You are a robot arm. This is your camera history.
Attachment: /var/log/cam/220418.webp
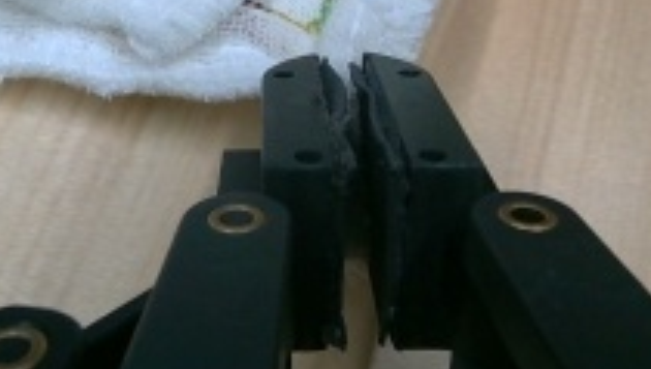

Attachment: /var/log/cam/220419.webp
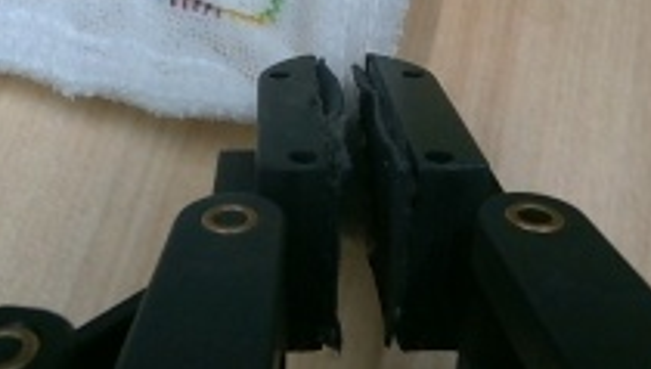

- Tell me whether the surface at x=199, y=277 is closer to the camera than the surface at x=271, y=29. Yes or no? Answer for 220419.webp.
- Yes.
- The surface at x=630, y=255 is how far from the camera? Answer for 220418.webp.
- It's roughly 112 mm from the lens.
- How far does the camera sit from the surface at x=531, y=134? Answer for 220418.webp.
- I'd say 118 mm.
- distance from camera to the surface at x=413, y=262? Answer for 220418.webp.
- Looks like 77 mm.
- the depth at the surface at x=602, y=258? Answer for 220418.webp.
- Close to 65 mm.
